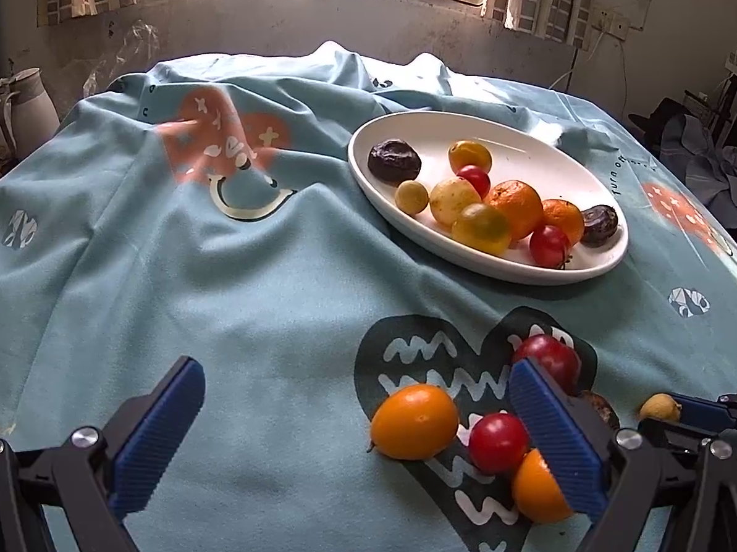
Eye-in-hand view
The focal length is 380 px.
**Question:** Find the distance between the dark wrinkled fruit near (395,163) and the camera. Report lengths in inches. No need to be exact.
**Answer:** Approx. 12 in

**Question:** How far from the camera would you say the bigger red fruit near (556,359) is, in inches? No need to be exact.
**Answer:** Approx. 7 in

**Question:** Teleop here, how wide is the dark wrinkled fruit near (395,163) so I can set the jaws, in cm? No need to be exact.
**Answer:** Approx. 4 cm

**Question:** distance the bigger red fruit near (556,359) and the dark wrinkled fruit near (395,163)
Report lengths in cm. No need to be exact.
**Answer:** Approx. 20 cm

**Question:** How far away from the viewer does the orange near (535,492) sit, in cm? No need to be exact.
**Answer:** Approx. 12 cm

